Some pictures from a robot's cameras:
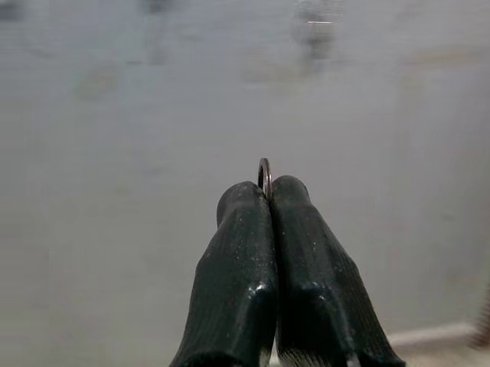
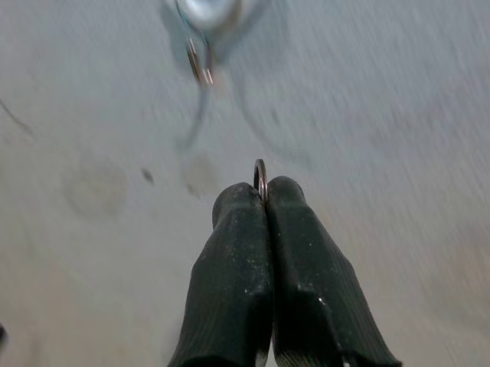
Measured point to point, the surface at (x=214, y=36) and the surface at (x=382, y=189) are 11 cm apart.
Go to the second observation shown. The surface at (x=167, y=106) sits 18 cm from the camera.
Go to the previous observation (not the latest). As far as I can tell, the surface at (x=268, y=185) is 10 cm from the camera.
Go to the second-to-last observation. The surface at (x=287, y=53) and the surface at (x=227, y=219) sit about 47 cm from each other.
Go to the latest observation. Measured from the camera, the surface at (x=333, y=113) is 14 cm away.
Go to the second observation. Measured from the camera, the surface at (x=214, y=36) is 15 cm away.
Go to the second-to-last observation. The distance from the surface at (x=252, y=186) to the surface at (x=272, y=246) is 3 cm.
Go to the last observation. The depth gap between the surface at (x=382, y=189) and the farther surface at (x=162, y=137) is 4 cm.
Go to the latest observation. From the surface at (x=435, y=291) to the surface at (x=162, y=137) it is 17 cm.
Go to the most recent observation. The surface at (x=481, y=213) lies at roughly 13 cm from the camera.
